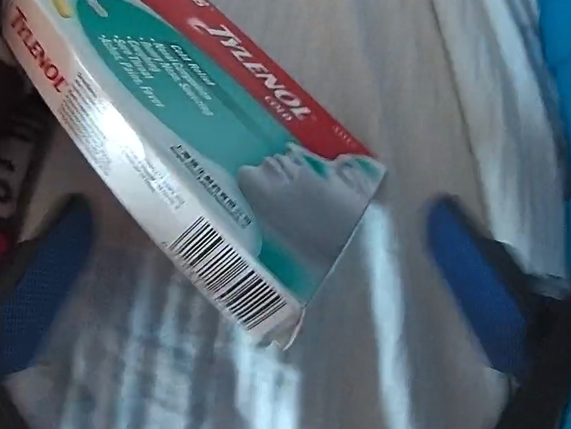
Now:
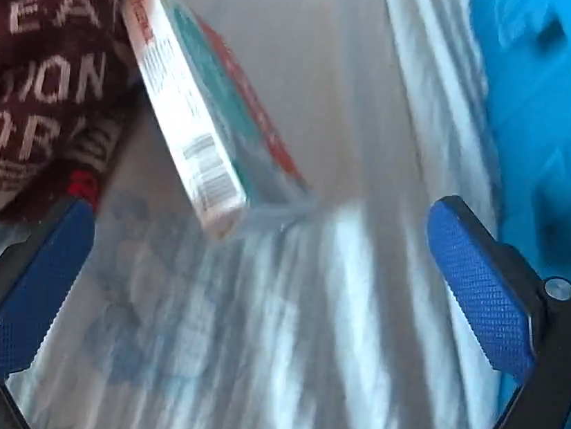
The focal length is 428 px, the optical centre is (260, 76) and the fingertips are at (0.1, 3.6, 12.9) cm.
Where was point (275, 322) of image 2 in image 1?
[271, 391]
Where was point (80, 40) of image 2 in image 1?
out of view
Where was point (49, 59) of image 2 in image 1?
out of view
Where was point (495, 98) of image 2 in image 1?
[552, 22]
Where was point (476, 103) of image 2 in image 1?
[528, 31]
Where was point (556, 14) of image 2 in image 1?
out of view
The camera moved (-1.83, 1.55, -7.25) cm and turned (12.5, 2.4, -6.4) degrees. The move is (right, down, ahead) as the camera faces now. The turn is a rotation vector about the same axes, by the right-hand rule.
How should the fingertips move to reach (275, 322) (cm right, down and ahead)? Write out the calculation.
Same point in image 1: (271, 391)
Lens distortion: too large to triangulate
Depth by eye ≈ 15.2 cm
Right of the camera ≈ 0.6 cm
Down from the camera ≈ 9.9 cm
Offset = (right, down, depth) - fingertips = (0.6, 9.9, 15.2) - (0.1, 3.6, 12.9) = (0.5, 6.3, 2.3) cm
Between the fingers? no
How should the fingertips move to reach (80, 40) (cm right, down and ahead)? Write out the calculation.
Same point in image 1: out of view, so can't triangulate
Depth by eye ≈ 14.9 cm
Right of the camera ≈ -6.7 cm
Down from the camera ≈ -1.3 cm
Offset = (right, down, depth) - fingertips = (-6.7, -1.3, 14.9) - (0.1, 3.6, 12.9) = (-6.8, -4.9, 2.0) cm
Between the fingers? no
